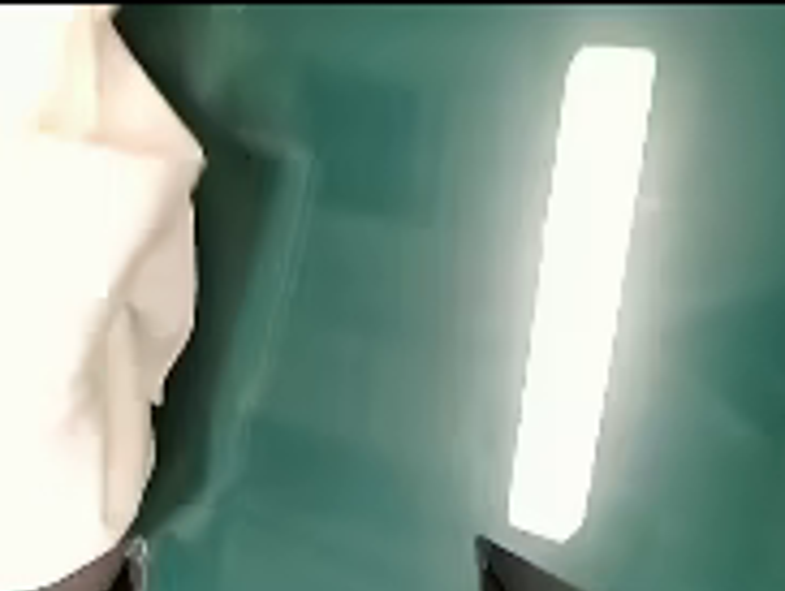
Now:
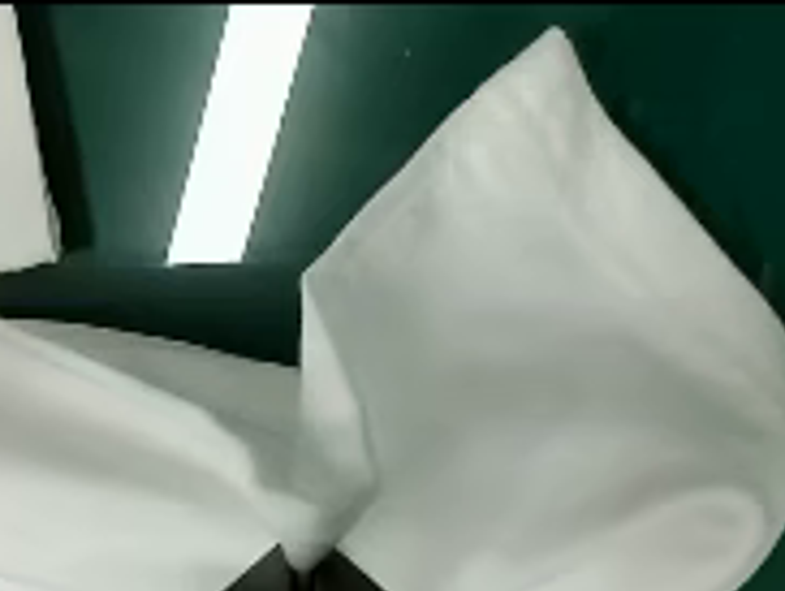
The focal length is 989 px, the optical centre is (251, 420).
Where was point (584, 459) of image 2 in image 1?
out of view
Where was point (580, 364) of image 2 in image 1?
out of view
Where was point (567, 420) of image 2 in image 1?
out of view
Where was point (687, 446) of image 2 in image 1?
out of view
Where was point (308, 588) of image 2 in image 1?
on the gripper
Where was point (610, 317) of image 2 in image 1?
out of view
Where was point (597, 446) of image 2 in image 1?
out of view
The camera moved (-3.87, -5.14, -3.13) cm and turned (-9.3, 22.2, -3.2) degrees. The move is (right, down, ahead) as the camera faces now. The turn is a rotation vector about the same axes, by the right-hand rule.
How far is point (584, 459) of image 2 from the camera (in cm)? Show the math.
Same point in image 1: out of view, so can't triangulate
Depth by eye ≈ 24.3 cm
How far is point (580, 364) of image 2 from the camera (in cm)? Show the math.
Same point in image 1: out of view, so can't triangulate
Depth by eye ≈ 24.1 cm
